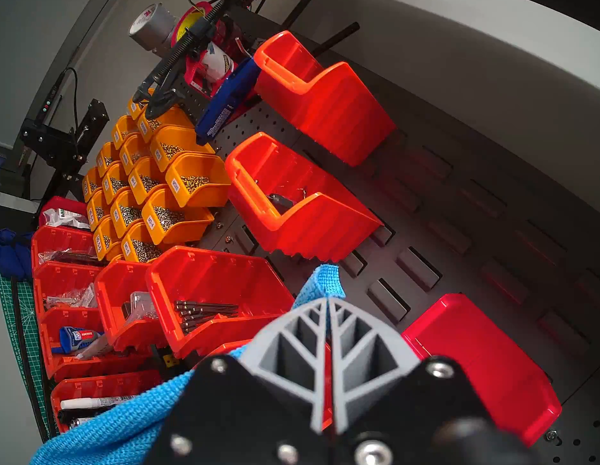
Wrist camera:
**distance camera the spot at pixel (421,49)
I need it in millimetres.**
about 503 mm

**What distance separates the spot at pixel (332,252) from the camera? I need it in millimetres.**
about 352 mm

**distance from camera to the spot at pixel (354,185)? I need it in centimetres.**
about 40.1 cm

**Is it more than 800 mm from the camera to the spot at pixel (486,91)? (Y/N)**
N

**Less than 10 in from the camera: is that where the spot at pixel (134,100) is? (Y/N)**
N

